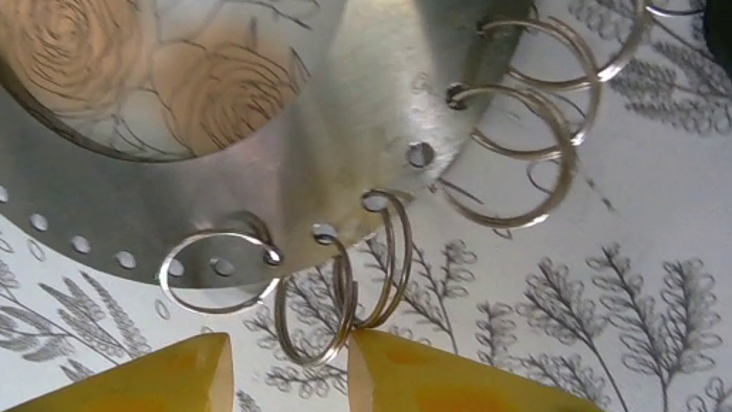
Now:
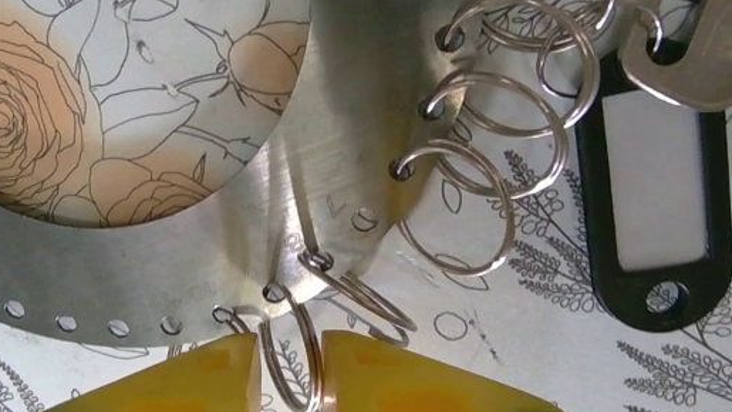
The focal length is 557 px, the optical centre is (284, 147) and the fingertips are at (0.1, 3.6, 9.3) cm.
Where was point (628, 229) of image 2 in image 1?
out of view
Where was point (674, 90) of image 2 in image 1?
out of view
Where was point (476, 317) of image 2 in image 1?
[579, 159]
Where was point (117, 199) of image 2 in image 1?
[177, 84]
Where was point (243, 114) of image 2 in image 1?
out of view
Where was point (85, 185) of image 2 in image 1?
[147, 75]
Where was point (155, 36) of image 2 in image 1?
out of view
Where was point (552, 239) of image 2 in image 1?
[659, 45]
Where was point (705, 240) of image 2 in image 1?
out of view
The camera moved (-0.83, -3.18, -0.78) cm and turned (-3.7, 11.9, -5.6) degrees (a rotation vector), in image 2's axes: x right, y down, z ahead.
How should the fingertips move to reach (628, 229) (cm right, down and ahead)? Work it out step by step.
Match in image 1: out of view, so can't triangulate
Estimated depth ~ 9.4 cm
Right of the camera = (x - centre x) * depth / focal length = (628 - 284) * 9.4 / 557 = 5.8 cm
Down from the camera = (y - centre y) * depth / focal length = (229 - 147) * 9.4 / 557 = 1.4 cm
From the fingertips = (right, down, depth) - fingertips = (5.8, 1.4, 9.4) - (0.1, 3.6, 9.3) = (5.7, -2.2, 0.1) cm
Would the fingertips close on that exact spot? no
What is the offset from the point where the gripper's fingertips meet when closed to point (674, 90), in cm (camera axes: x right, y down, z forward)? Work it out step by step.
Match in image 1: out of view, so can't triangulate
Estimated depth ~ 8.6 cm
Right of the camera = (x - centre x) * depth / focal length = (674 - 284) * 8.6 / 557 = 6.0 cm
Down from the camera = (y - centre y) * depth / focal length = (90 - 147) * 8.6 / 557 = -0.9 cm
From the fingertips = (right, down, depth) - fingertips = (6.0, -0.9, 8.6) - (0.1, 3.6, 9.3) = (5.9, -4.5, -0.7) cm
Would the fingertips close on that exact spot? no
